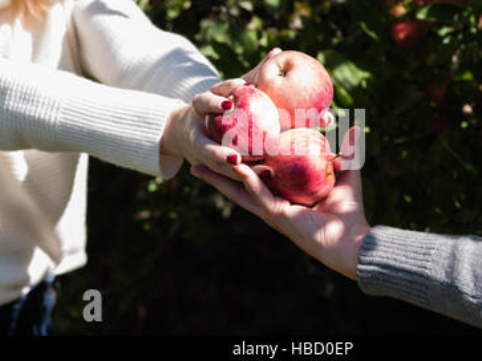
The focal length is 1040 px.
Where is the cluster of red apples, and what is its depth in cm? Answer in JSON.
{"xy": [282, 126], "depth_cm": 103.8}
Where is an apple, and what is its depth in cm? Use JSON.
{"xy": [296, 88], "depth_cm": 101.0}
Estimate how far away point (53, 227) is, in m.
1.15
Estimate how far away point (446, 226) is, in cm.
119.2
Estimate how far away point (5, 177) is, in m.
1.09
